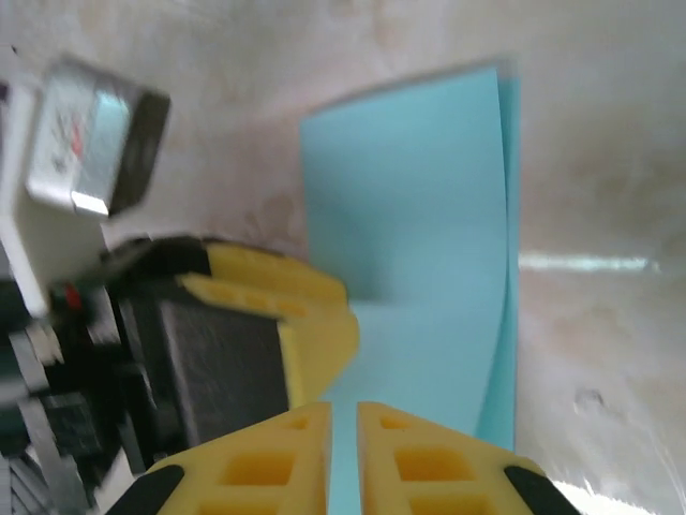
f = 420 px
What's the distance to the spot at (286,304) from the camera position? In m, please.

0.147 m

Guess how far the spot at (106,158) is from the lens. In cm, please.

11.1 cm

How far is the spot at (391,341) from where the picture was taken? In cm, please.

17.8 cm

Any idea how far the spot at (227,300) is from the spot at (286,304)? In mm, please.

23 mm

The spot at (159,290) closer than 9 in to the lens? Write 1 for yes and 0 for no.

1

